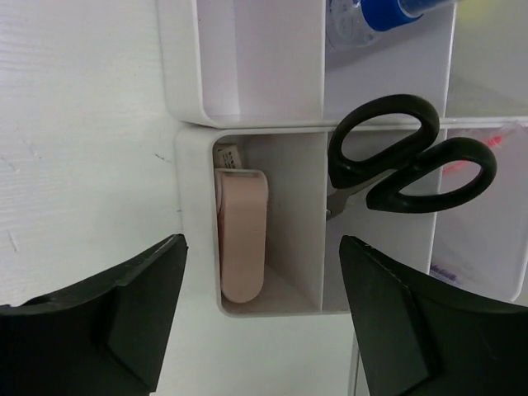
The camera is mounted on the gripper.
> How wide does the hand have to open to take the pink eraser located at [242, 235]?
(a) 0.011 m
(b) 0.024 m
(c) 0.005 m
b
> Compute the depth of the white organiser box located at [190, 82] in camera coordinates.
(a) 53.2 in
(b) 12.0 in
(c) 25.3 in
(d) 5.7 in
d
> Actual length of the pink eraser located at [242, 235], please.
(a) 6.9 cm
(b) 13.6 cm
a
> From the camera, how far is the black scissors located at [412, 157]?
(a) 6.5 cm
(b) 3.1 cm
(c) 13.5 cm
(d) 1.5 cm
c
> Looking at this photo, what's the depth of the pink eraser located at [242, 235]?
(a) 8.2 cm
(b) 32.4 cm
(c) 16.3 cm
c
